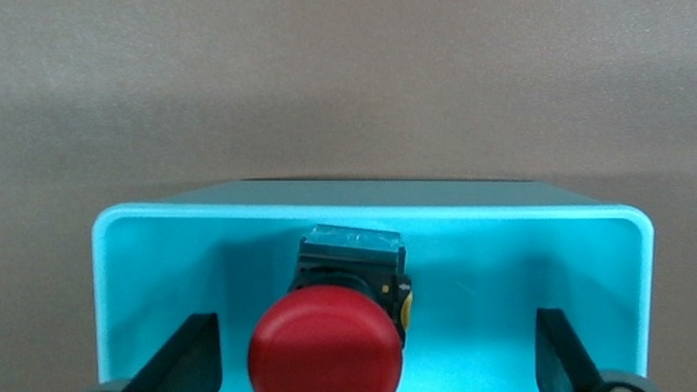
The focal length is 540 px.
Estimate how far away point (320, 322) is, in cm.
14.0
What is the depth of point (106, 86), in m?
0.202
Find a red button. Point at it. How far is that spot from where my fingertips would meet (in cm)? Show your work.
Where the fingertips would meet: pixel (380, 322), depth ≈ 16.4 cm
Red button: pixel (325, 345), depth ≈ 14.0 cm
Forward = object depth - fingertip depth = 14.0 - 16.4 = -2.4 cm
Right of the fingertips ≈ -1.3 cm
Down from the fingertips ≈ -0.3 cm
Total distance = sqrt(forward^2 + right^2 + down^2) = sqrt((-2.4)^2 + (-1.3)^2 + (-0.3)^2) = 2.7 cm
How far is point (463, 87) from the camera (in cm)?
20.5
